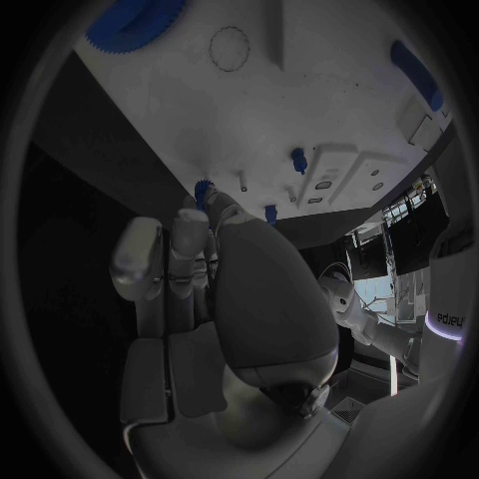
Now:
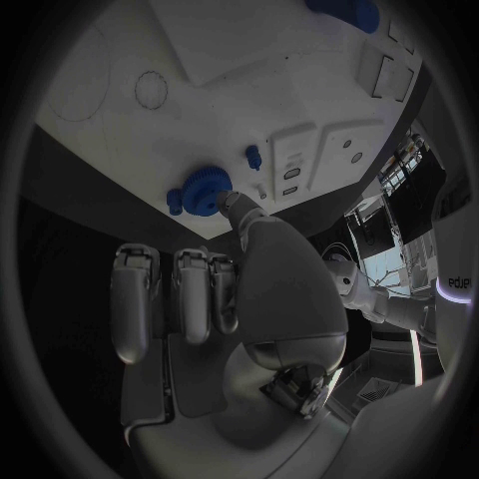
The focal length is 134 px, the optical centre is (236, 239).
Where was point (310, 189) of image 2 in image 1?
[331, 203]
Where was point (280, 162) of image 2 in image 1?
[319, 172]
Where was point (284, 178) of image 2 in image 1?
[316, 187]
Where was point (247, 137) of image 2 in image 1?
[299, 139]
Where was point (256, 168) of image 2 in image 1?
[302, 171]
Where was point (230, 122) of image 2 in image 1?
[291, 119]
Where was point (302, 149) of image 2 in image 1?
[340, 166]
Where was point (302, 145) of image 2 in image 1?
[341, 163]
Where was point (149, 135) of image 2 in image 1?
[206, 97]
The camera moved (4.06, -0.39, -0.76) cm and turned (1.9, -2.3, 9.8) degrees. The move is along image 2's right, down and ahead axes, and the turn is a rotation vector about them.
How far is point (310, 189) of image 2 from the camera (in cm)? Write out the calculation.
In image 1: (331, 203)
Lens distortion: too large to triangulate
Depth ≈ 20.8 cm
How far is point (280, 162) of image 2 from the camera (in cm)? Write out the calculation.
In image 1: (319, 172)
Lens distortion: too large to triangulate
Depth ≈ 14.2 cm
